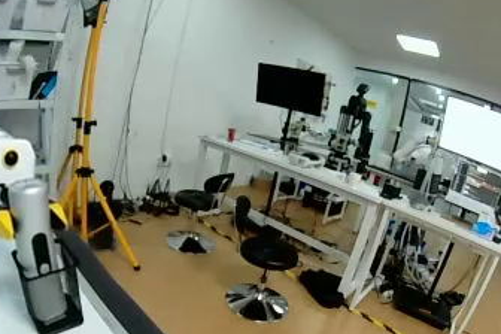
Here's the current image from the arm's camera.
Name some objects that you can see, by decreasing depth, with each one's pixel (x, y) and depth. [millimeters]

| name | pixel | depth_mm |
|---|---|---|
| black monitor | [297, 90] | 2354 |
| black stool | [206, 200] | 2072 |
| white desk | [367, 196] | 1705 |

